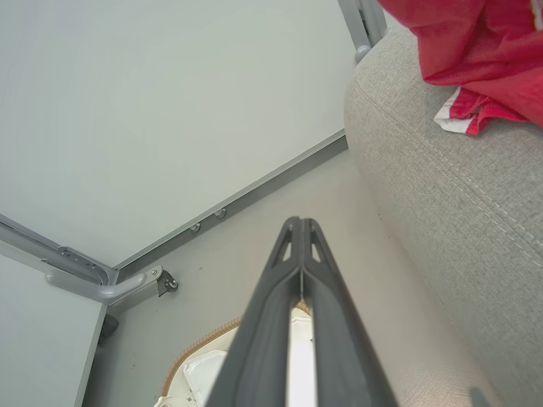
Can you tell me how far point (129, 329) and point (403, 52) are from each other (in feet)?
3.075

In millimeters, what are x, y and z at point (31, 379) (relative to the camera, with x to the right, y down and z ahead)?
(-503, 369, 586)

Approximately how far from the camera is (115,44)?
1.705ft

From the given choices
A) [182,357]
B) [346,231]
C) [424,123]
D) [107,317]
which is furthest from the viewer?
[107,317]

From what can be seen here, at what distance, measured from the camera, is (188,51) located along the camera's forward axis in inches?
21.38

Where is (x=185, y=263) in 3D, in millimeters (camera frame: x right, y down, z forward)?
(-260, 182, 861)

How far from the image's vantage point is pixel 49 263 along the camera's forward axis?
2.564 feet

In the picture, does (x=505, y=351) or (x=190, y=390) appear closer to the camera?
(x=505, y=351)

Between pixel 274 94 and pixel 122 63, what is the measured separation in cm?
30.4

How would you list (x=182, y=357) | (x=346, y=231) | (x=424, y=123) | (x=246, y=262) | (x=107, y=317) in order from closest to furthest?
(x=424, y=123) < (x=182, y=357) < (x=346, y=231) < (x=246, y=262) < (x=107, y=317)

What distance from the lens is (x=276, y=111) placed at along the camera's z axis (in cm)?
64.7

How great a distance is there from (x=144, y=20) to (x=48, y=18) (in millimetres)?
157

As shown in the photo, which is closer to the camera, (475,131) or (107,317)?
(475,131)

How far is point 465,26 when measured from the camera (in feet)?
0.514

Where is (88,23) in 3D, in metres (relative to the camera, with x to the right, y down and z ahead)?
(-0.321, -0.317, 0.492)

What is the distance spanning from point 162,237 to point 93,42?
1.736 feet

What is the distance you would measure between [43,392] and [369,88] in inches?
33.39

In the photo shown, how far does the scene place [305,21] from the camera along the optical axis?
0.534 metres

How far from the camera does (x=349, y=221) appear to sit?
0.612 metres

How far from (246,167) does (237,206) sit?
0.618 feet

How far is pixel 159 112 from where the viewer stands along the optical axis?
615 mm

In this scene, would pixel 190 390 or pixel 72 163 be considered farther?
pixel 72 163

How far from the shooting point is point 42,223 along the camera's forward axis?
0.761 metres
